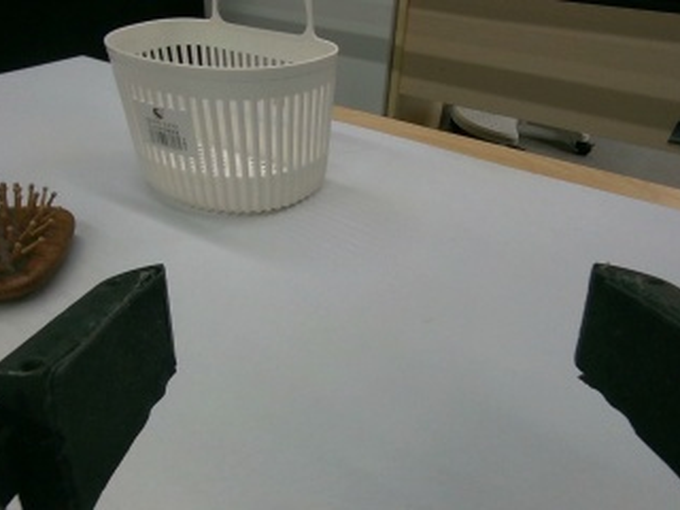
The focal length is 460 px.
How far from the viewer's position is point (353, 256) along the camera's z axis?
0.292 m

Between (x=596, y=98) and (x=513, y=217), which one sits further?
(x=596, y=98)

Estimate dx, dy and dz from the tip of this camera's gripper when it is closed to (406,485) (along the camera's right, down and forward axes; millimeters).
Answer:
(18, 79, 63)

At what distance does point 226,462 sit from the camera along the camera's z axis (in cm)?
17.8

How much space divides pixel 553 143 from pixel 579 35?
810mm

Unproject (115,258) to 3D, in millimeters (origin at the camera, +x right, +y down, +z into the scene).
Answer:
(-135, 2, 276)

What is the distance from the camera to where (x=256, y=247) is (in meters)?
0.293

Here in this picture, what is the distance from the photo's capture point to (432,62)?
1408 mm

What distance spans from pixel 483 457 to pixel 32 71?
25.87 inches

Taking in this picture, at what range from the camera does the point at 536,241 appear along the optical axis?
0.316 metres

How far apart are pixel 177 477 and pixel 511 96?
1422 mm

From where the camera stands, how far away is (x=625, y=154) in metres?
1.756

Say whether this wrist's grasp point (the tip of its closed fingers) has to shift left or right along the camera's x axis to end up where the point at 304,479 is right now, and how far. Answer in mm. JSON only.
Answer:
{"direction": "left", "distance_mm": 21}

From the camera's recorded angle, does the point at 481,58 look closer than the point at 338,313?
No

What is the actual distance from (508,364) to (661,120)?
1298mm

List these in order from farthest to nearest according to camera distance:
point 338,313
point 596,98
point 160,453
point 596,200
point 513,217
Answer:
point 596,98 → point 596,200 → point 513,217 → point 338,313 → point 160,453

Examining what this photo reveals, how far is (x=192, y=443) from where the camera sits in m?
0.184

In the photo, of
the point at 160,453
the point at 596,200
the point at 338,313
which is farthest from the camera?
the point at 596,200

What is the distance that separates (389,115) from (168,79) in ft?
4.441

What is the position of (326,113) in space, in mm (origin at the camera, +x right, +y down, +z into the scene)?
(-9, -97, 315)

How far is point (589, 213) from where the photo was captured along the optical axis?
0.351m

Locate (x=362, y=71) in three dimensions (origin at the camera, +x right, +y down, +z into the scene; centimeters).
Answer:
(7.2, -59.5, 149.1)

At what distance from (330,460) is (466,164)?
30.1 cm

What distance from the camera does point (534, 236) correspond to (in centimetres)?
32.0

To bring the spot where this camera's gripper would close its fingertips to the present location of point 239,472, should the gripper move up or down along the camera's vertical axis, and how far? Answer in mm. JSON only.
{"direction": "down", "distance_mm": 75}

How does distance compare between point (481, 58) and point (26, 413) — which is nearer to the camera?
point (26, 413)

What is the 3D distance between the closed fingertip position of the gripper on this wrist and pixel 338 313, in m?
0.138
